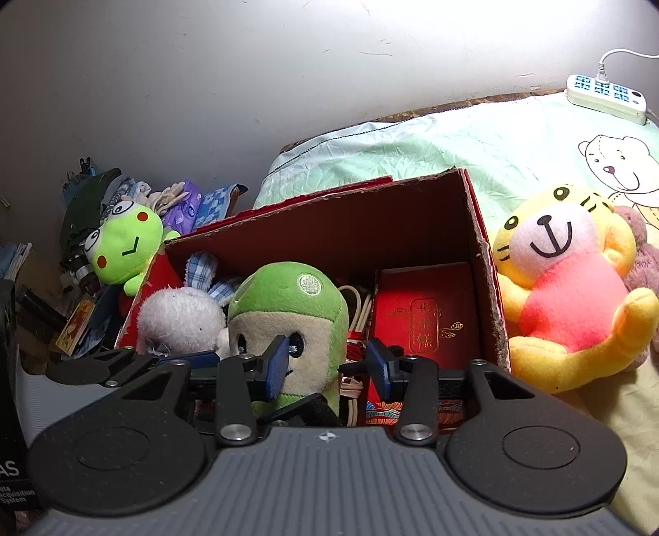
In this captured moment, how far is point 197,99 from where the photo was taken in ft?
1.813

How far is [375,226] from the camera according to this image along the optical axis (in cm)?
23.3

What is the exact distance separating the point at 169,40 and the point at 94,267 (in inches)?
18.46

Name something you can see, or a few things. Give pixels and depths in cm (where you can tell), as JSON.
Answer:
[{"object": "toy", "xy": [288, 297], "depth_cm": 14.7}, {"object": "box", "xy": [482, 264], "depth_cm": 14.2}, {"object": "green frog plush", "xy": [127, 247], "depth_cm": 39.3}, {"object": "white power strip", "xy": [606, 96]}, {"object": "yellow tiger plush", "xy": [564, 297], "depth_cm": 16.1}]

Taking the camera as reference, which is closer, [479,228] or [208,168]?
[479,228]

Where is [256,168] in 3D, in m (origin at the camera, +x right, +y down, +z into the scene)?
(-0.171, -0.236, 0.692)

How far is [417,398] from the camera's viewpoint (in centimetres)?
7.1

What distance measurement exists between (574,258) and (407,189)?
0.437 feet

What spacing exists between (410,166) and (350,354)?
30.4 centimetres

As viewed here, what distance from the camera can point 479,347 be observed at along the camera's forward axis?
0.192 meters

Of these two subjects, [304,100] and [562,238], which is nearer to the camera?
[562,238]

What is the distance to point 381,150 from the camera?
0.459 m

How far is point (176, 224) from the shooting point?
1.784 ft

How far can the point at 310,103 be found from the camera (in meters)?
0.551

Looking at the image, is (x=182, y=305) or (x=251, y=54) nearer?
(x=182, y=305)

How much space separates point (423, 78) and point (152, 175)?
718 mm

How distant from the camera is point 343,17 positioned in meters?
0.404

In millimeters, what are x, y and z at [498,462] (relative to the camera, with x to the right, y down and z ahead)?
(32, 37, 43)
